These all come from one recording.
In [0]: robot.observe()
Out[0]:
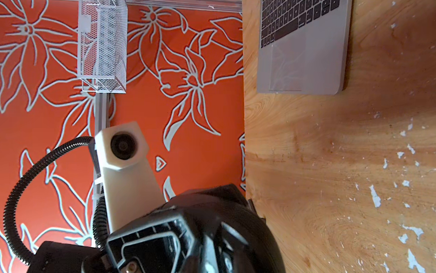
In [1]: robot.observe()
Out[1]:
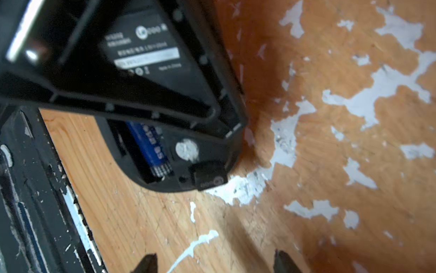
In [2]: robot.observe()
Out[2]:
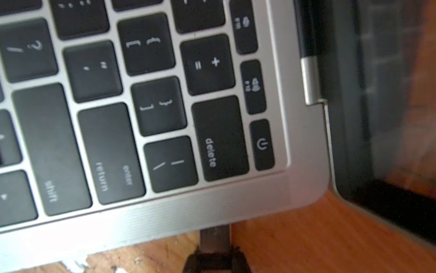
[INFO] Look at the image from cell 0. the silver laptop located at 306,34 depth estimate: 34.5 centimeters
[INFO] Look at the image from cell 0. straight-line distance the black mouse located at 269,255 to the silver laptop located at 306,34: 32.8 centimeters
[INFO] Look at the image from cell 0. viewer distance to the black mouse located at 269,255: 9.5 centimeters
